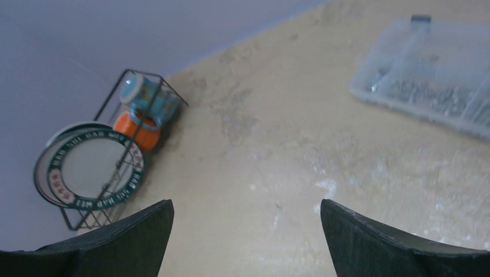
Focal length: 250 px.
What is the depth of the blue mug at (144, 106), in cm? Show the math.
Physical size ≈ 10.9 cm
Endpoints: (135, 123), (157, 83)
Apparent size = √((157 − 135)² + (123 − 83)²) = 46 px
Depth = focal length × physical size ÷ apparent size = 250 × 10.9 ÷ 46 = 59.2 cm
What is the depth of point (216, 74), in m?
0.676
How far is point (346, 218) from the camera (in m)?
0.106
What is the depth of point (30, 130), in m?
0.720
